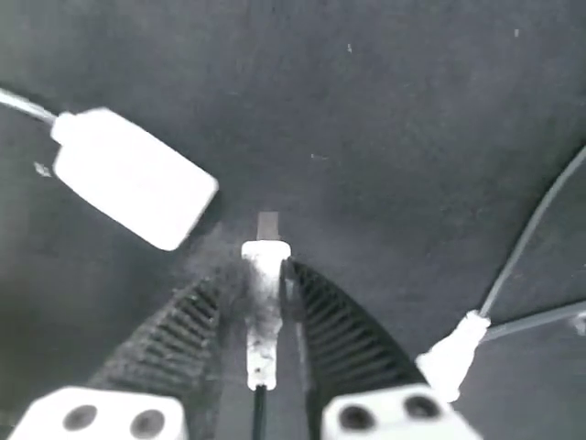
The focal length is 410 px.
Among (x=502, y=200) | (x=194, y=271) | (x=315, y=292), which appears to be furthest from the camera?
(x=194, y=271)

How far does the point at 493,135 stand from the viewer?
0.15 metres

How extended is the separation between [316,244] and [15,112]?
12.6 cm

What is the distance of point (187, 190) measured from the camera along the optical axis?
149mm

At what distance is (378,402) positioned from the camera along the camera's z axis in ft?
0.24

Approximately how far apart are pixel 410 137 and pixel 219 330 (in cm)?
9.9

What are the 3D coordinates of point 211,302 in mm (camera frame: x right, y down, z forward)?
(-19, 22, 103)

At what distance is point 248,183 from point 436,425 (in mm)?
113

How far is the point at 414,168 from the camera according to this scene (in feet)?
0.52

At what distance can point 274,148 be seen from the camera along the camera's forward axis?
157 millimetres

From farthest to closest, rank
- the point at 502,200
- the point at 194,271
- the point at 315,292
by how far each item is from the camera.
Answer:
the point at 194,271
the point at 502,200
the point at 315,292

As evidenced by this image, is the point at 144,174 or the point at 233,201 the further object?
the point at 233,201

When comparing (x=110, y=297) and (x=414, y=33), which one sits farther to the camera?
(x=110, y=297)

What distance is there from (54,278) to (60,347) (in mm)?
41

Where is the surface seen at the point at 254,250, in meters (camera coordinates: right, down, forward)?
(-0.010, 0.010, 0.119)

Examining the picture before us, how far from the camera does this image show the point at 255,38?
14.2 centimetres

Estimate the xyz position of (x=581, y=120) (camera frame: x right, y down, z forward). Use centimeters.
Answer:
(10.4, -3.3, 14.7)

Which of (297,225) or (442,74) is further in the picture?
(297,225)

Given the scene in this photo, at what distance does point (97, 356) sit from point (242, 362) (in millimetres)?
71

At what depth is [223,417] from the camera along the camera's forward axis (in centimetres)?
21.5

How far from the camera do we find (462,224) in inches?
6.52

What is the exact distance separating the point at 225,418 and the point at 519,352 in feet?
0.48

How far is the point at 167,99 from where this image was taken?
0.15m
